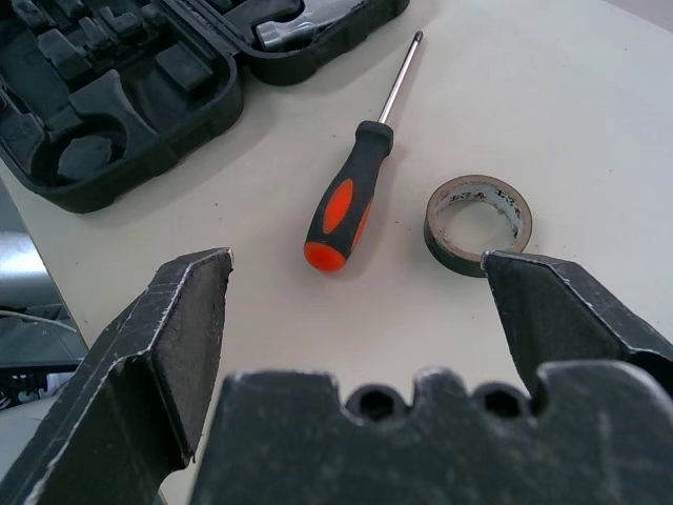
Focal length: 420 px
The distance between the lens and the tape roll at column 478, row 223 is 21.5 centimeters.
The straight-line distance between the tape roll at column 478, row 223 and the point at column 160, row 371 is 18.7 centimeters.
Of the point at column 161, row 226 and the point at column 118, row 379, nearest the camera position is the point at column 118, row 379.
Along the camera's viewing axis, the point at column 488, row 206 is 21.8 centimeters out.
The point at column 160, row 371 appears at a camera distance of 5.9 centimeters.
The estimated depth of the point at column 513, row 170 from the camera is 22.7 centimeters.
